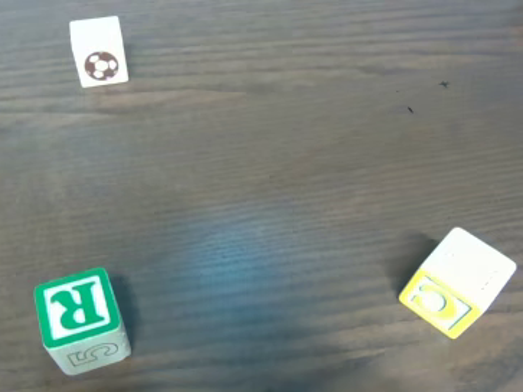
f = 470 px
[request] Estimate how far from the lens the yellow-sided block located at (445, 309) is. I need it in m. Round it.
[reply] 0.20 metres.
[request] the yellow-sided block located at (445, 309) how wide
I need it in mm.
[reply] 29 millimetres.
